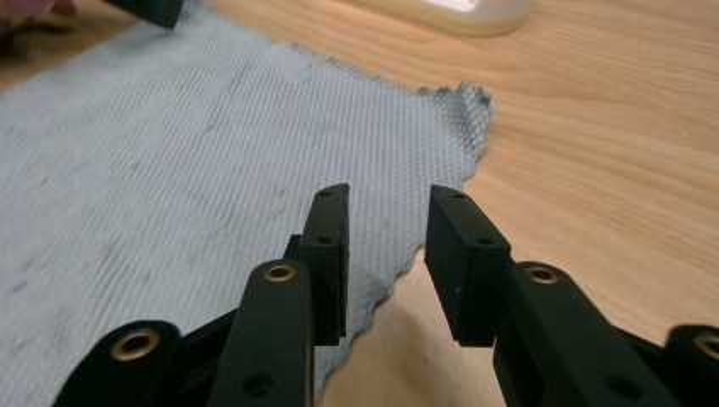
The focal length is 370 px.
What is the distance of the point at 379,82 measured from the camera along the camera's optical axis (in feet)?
0.64

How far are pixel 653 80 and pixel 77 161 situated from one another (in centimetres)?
29.0

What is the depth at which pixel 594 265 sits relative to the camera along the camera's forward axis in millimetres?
132

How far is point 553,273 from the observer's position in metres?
0.07

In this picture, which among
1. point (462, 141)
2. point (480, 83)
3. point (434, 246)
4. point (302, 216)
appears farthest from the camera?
point (480, 83)

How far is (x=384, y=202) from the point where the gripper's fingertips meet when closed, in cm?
3.9

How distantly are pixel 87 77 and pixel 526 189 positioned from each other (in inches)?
9.40

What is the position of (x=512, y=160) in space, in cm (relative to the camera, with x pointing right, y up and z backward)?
(6.8, 1.9, -16.3)

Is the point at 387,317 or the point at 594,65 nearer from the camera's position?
the point at 387,317

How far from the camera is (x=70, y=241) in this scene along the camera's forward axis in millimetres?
143

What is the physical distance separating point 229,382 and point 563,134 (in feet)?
0.57

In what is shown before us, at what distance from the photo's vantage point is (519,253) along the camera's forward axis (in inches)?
5.33

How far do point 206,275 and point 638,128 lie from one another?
0.659ft

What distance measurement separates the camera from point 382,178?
0.517ft

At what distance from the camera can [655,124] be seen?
0.569ft

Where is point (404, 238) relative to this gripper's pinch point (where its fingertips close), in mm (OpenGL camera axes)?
(9, -7, -28)

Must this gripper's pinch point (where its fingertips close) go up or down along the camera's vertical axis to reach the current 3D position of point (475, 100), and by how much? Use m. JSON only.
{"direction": "up", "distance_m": 0.055}

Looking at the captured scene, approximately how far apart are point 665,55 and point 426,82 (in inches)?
5.46

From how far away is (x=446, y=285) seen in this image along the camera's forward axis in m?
0.09

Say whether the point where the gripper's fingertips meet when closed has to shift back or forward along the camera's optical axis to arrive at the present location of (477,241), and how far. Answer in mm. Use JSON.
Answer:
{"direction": "back", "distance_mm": 37}

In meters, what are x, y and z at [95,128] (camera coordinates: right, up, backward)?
(-0.130, 0.037, -0.181)

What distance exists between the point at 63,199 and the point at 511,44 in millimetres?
243

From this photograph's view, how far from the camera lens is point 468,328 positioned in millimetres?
79

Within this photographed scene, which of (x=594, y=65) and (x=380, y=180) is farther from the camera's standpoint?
(x=594, y=65)

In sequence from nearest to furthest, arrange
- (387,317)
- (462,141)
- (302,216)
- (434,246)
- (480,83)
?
1. (434,246)
2. (387,317)
3. (302,216)
4. (462,141)
5. (480,83)

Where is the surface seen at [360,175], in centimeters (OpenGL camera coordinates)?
(0.1, 1.2, -15.9)

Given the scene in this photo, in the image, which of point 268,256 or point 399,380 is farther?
point 268,256
